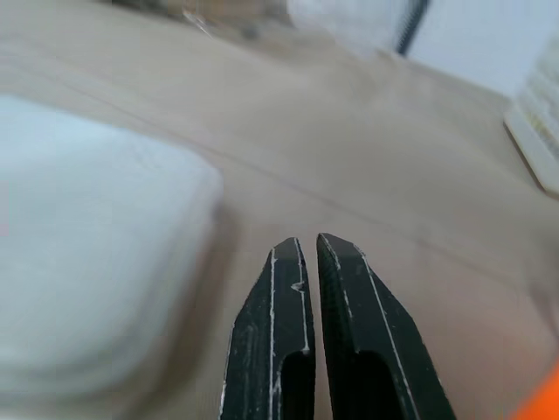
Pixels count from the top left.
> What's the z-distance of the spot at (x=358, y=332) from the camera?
Somewhere near 6.0 centimeters.
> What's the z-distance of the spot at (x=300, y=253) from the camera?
Somewhere near 8.4 centimeters.
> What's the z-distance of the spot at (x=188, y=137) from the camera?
Somewhere near 20.8 centimeters.
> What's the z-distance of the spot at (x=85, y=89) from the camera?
Somewhere near 22.4 centimeters.
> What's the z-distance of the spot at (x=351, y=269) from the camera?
Somewhere near 7.5 centimeters.
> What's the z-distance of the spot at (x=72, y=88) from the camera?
Somewhere near 22.1 centimeters.
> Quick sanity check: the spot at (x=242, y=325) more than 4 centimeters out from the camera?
yes
